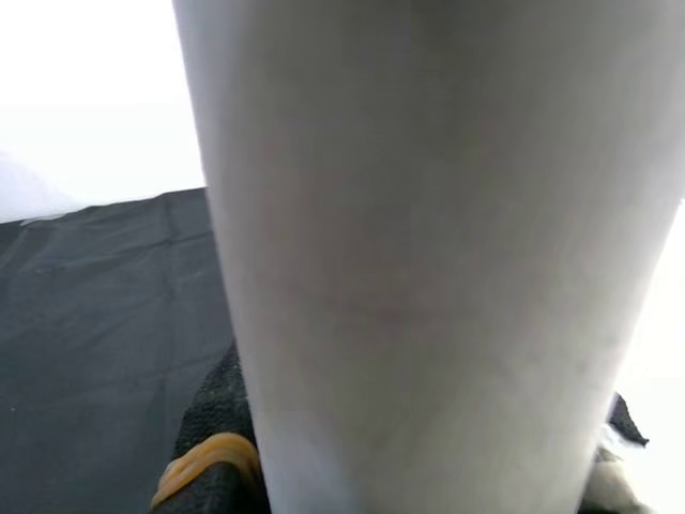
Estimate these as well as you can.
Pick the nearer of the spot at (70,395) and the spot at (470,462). spot at (470,462)
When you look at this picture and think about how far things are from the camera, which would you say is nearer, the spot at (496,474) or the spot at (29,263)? spot at (496,474)
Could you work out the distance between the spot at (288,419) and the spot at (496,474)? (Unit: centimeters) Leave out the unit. 3.1
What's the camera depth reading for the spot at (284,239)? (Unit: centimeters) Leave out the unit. 5.5
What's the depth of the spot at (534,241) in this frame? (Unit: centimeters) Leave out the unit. 4.9
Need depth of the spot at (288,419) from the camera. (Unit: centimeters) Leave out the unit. 6.5
